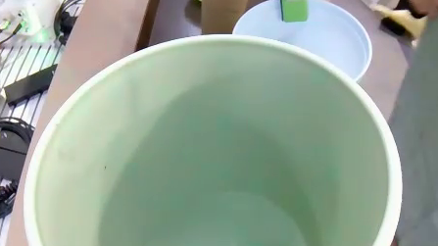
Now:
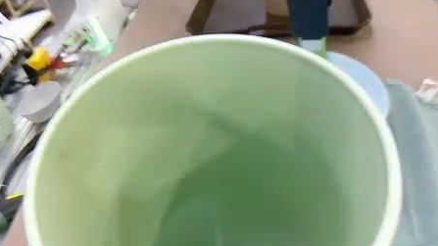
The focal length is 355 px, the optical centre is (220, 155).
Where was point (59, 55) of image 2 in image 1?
out of view
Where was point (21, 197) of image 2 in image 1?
out of view
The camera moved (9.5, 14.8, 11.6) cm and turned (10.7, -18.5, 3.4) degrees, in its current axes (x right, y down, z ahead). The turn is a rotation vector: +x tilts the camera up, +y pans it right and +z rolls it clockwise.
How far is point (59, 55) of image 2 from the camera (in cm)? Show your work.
In image 1: out of view, so can't triangulate
Estimated depth ≈ 83.4 cm
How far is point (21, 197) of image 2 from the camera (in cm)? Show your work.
In image 1: out of view, so can't triangulate
Estimated depth ≈ 53.2 cm
